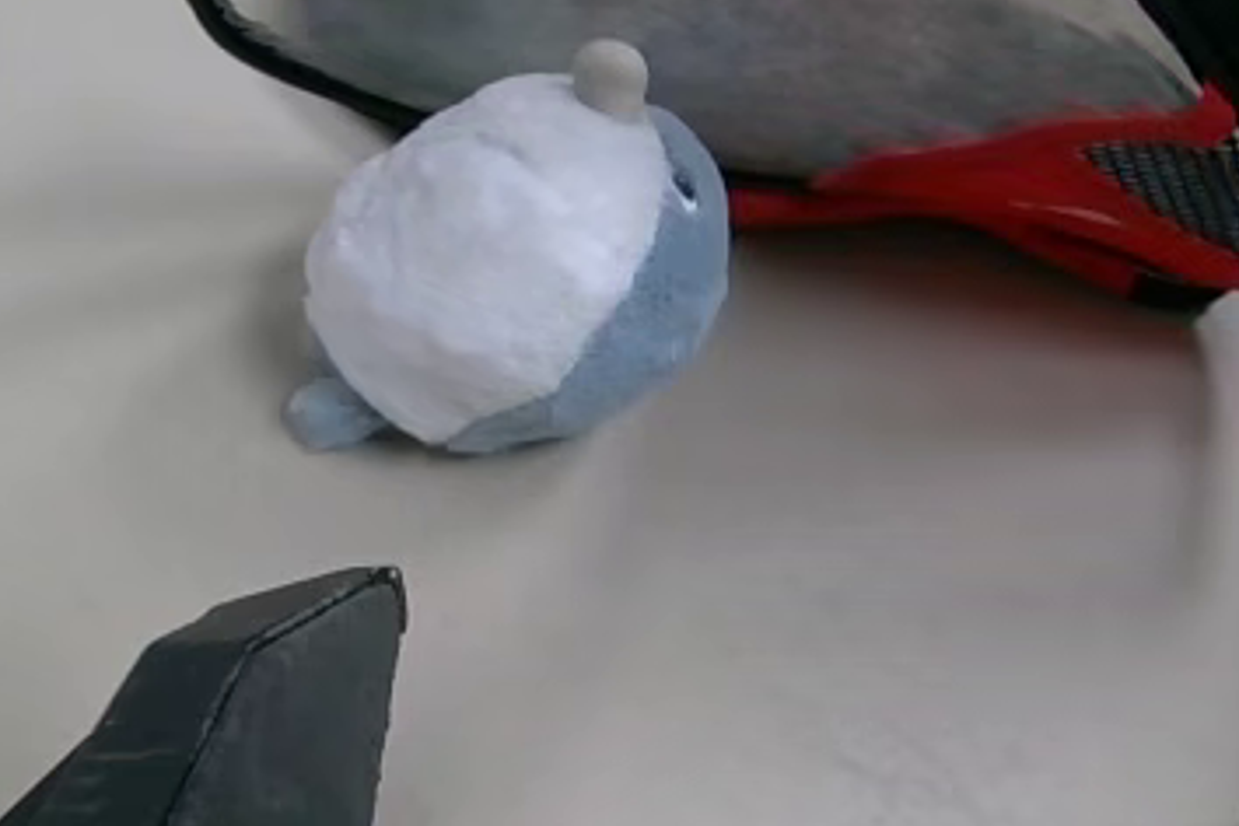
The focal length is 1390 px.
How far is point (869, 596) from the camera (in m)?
0.253
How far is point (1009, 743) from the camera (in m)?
0.240
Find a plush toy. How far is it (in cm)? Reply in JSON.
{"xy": [523, 267], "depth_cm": 21.8}
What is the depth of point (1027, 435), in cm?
28.8
